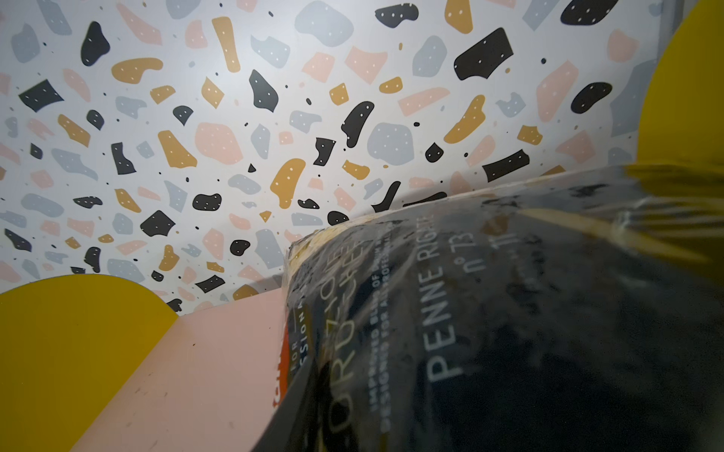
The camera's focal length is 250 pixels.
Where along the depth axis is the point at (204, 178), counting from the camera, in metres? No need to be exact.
about 0.37m
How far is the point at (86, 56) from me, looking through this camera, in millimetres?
about 304mm
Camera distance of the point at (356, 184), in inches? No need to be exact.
about 14in
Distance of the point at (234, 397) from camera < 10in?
yes
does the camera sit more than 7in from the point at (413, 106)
yes
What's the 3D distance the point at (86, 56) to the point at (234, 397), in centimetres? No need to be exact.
about 40cm
